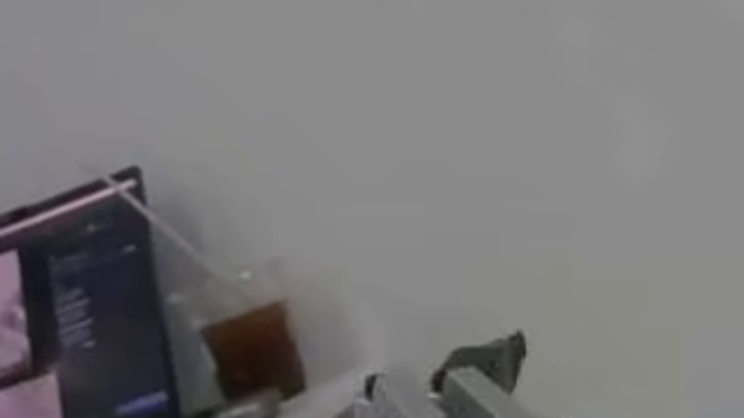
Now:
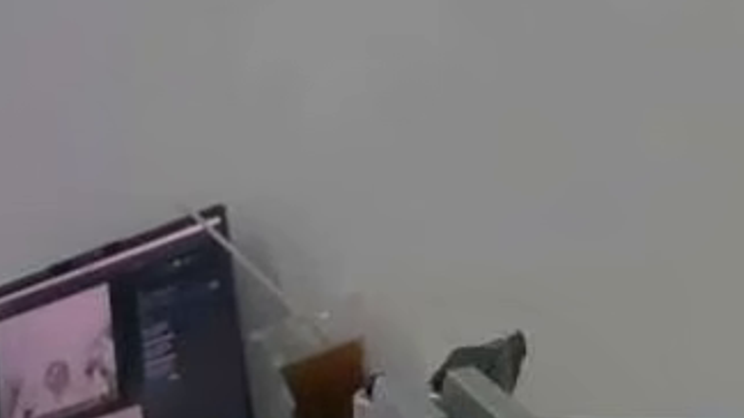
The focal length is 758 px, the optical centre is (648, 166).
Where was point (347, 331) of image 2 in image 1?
[271, 293]
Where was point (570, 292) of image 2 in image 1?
[495, 250]
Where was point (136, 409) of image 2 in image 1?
[50, 378]
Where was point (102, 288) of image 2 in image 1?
[10, 255]
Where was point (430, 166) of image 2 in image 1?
[352, 126]
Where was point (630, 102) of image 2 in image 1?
[552, 59]
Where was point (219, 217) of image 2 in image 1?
[133, 179]
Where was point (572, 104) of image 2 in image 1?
[495, 62]
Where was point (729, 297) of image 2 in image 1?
[651, 252]
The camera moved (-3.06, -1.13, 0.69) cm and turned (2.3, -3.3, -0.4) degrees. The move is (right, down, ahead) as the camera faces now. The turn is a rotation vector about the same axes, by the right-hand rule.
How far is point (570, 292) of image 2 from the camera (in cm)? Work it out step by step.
In image 1: (495, 250)
Lens distortion: small
Corrected for the turn = (495, 250) rotated by (-2.3, 3.3, 0.4) degrees = (539, 279)
Shift in x = 539 − 570 = -31 px
Pixels from centre = 539 − 648 = -109 px
Depth = (focal length × move right − pixels from centre × move ahead) / shift = (758 × (-3.06) − (-109) × 0.69) / (-31) = (-2319.48 − (-75.21)) / (-31) = -2244.27 / (-31) = 72.4 cm
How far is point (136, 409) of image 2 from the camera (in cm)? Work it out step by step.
In image 1: (50, 378)
Lens distortion: too large to triangulate
Estimated depth ≈ 76.7 cm
